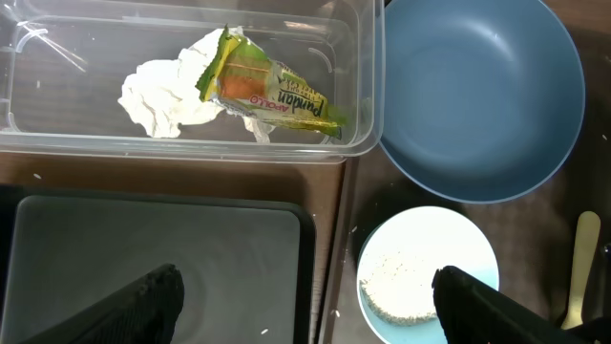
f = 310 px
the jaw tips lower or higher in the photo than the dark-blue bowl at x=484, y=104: Lower.
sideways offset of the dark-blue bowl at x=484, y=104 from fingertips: Right by 18.0cm.
